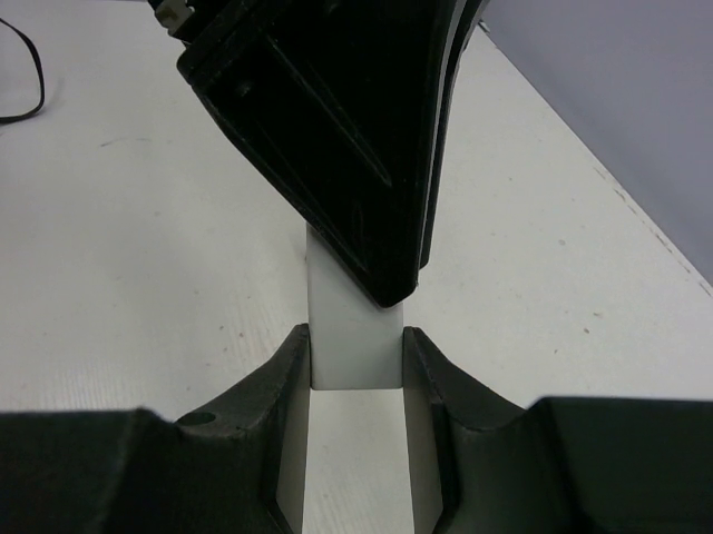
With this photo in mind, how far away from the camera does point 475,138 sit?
0.524m

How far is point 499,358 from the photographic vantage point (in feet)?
1.200

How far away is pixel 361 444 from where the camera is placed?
29.8 cm

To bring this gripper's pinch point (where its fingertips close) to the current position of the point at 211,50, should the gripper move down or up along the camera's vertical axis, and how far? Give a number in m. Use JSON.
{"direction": "up", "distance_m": 0.071}

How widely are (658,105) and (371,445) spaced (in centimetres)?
54.0

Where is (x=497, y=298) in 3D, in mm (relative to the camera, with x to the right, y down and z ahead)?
(121, 23, 403)

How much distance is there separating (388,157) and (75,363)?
271 millimetres

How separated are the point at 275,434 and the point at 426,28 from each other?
97 millimetres

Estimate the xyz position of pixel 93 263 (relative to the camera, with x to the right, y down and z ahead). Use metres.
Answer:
(-0.205, -0.008, 0.326)

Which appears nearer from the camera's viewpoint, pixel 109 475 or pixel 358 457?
pixel 109 475

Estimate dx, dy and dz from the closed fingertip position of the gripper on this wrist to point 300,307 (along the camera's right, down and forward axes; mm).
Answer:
(-50, 9, 197)

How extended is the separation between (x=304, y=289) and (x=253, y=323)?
50mm

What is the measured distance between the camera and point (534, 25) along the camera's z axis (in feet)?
2.156

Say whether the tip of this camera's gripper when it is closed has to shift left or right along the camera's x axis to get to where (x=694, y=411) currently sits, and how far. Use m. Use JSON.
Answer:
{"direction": "right", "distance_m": 0.028}

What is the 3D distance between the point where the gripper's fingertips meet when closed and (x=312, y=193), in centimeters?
5.2

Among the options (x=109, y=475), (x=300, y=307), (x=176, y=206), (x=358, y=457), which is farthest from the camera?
(x=176, y=206)

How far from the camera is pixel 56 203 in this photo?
1.144 ft

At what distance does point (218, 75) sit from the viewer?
0.104 meters

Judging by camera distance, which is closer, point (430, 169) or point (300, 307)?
point (430, 169)

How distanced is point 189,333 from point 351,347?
214mm

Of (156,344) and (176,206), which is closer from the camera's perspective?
(156,344)

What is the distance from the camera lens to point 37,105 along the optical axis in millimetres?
405

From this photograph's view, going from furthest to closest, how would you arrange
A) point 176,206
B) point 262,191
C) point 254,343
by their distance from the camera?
point 262,191 > point 176,206 > point 254,343

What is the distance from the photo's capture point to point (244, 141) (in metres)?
0.111

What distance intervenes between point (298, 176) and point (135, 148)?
14.00 inches

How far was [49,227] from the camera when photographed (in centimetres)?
33.5

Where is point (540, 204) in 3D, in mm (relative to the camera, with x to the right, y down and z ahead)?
(194, -77, 484)
